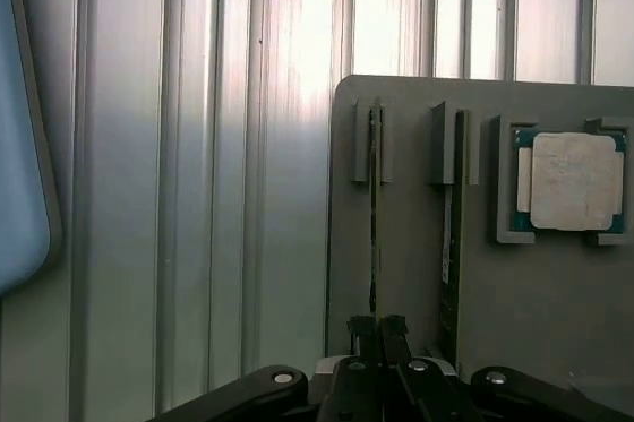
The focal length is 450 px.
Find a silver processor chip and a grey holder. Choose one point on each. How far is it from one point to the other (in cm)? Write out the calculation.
Silver processor chip: at (572, 180), depth ≈ 19.9 cm
Grey holder: at (531, 301), depth ≈ 21.1 cm
Gap across the image ≈ 5.9 cm
Depth gap = 21.1 − 19.9 = 1.2 cm
Total distance = √(gap across the image² + depth gap²) = √(5.9² + 1.2²) = 6.0 cm
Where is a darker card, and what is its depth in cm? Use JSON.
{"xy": [447, 246], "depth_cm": 20.1}
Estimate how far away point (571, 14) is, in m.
0.219
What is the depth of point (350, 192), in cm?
20.8
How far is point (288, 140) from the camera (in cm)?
21.1
